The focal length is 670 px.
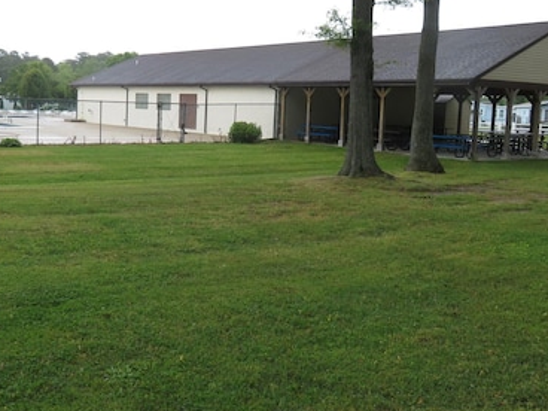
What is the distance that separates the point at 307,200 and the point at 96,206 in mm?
3409

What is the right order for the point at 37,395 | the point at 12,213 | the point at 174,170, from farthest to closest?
1. the point at 174,170
2. the point at 12,213
3. the point at 37,395

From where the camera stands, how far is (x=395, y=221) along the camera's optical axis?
9.36 m

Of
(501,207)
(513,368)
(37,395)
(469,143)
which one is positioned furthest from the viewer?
(469,143)

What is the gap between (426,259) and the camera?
715 cm

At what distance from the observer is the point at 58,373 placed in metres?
3.80

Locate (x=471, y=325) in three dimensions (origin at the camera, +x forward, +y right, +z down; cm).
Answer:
(515, 143, 87)

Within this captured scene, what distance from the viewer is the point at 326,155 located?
20.9 metres

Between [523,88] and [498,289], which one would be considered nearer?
[498,289]

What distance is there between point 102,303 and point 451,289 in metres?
3.03

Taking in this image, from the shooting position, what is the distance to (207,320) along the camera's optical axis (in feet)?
15.8

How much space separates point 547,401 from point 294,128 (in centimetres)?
2456

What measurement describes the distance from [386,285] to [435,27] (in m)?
11.8

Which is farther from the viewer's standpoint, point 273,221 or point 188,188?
point 188,188

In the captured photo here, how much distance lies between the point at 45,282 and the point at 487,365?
134 inches

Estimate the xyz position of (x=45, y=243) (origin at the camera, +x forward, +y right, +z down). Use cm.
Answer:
(684, -241, 41)

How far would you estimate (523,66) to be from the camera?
73.9 ft

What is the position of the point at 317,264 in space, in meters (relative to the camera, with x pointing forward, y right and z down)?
(6.69, 0.42, 0.57)

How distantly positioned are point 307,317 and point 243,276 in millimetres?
1175

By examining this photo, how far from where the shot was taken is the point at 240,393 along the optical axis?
12.3 feet

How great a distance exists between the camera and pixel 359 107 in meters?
14.2

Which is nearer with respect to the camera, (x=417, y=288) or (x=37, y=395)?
(x=37, y=395)

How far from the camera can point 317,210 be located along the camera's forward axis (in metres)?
9.84
